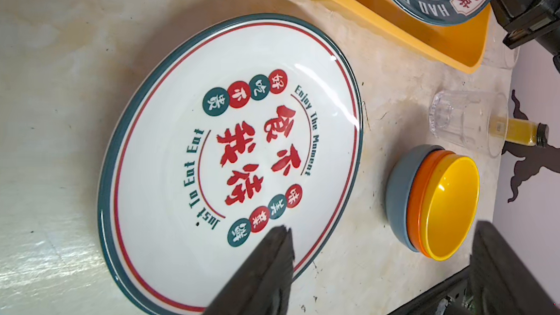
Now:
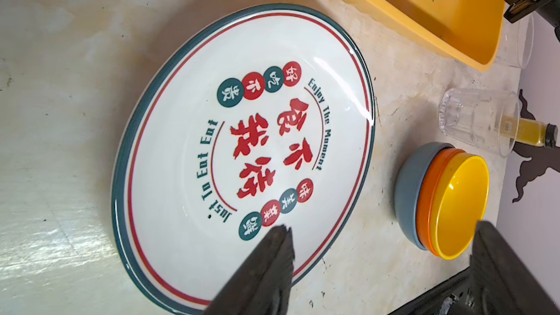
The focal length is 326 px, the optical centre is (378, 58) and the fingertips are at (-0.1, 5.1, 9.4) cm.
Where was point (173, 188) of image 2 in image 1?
[160, 196]
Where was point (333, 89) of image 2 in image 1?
[319, 96]
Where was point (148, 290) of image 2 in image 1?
[136, 299]
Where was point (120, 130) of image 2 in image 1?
[105, 141]
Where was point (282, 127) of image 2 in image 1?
[270, 134]
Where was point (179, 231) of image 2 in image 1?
[166, 239]
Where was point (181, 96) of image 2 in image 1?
[166, 107]
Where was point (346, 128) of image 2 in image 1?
[333, 134]
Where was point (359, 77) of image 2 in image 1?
[346, 83]
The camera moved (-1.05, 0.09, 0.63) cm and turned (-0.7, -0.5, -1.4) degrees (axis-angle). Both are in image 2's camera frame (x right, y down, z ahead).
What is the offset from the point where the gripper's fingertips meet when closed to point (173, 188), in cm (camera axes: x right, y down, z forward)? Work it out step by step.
Same point in image 1: (160, 196)
Lens distortion: small
Without the rotation = (160, 196) rotated by (0.7, 0.5, 1.4) degrees = (162, 185)
Disparity in x = 162 - 173 = -11 px
Pixels from centre = 162 - 378 = -216 px
Depth = (focal length * move right - pixels from centre * move ahead) / disparity = (326 * (-1.05) - (-216) * 0.63) / (-11) = (-342.3 - (-136.08)) / (-11) = -206.22 / (-11) = 18.7 cm
Right of the camera ≈ -11.8 cm
Down from the camera ≈ 7.0 cm
From the fingertips = (right, down, depth) - fingertips = (-11.8, 7.0, 18.7) - (-0.1, 5.1, 9.4) = (-11.7, 1.9, 9.3) cm
Would closing now pinch that exact spot? no
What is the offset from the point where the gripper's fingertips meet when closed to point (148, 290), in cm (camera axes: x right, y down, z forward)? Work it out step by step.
Same point in image 1: (136, 299)
Lens distortion: small
Without the rotation = (136, 299) rotated by (0.7, 0.5, 1.4) degrees = (137, 286)
Disparity in x = 137 - 148 = -11 px
Pixels from centre = 137 - 378 = -241 px
Depth = (focal length * move right - pixels from centre * move ahead) / disparity = (326 * (-1.05) - (-241) * 0.63) / (-11) = (-342.3 - (-151.83)) / (-11) = -190.47 / (-11) = 17.3 cm
Right of the camera ≈ -12.2 cm
Down from the camera ≈ 11.6 cm
From the fingertips = (right, down, depth) - fingertips = (-12.2, 11.6, 17.3) - (-0.1, 5.1, 9.4) = (-12.1, 6.5, 7.9) cm
Would closing now pinch that exact spot? no
